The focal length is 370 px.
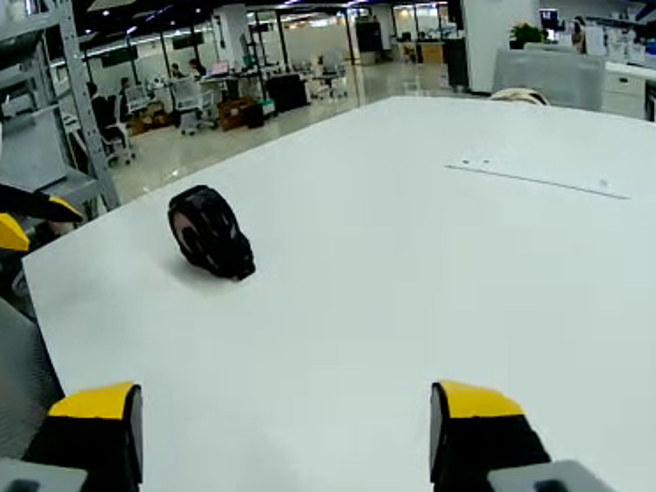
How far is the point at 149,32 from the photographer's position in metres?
4.72

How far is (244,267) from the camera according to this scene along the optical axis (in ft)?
1.19

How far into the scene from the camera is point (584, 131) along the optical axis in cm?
64.8

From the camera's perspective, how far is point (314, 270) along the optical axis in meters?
0.36

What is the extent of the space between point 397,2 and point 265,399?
640.5 cm

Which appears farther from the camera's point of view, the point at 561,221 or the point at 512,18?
the point at 512,18

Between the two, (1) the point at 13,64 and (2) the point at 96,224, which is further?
(1) the point at 13,64

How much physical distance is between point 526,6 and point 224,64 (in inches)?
180.49

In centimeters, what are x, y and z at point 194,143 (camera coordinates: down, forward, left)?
(-125.9, 428.1, 164.1)

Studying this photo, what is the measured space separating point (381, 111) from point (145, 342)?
34.80 inches

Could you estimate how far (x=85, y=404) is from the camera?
115 millimetres

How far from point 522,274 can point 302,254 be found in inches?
8.76

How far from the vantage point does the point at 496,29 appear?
163.58 inches

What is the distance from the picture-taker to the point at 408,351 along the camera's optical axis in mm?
258

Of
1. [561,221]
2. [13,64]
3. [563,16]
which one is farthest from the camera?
[563,16]

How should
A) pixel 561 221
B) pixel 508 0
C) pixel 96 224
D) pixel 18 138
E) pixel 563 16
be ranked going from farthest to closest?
pixel 563 16, pixel 508 0, pixel 18 138, pixel 96 224, pixel 561 221

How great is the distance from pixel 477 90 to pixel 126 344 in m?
5.47

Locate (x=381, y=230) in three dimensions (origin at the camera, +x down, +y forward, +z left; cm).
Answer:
(-1.7, 41.6, -6.1)

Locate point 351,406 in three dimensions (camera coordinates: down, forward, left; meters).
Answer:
(0.103, 0.223, -0.017)

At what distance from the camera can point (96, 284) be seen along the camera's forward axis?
38.1 cm

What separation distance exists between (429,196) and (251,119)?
4.70 m

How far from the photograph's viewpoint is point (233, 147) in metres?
3.82

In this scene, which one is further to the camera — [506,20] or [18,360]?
[506,20]
